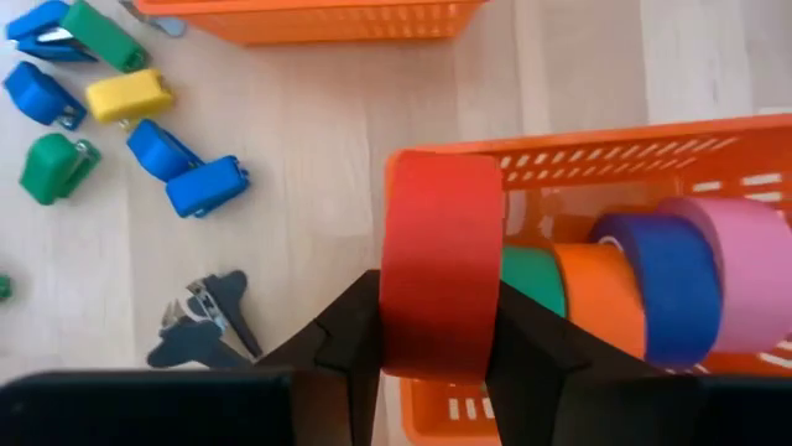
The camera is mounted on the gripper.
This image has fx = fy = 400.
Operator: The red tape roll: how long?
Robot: about 52 mm
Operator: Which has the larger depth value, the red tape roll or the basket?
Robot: the basket
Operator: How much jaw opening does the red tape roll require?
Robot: about 24 mm
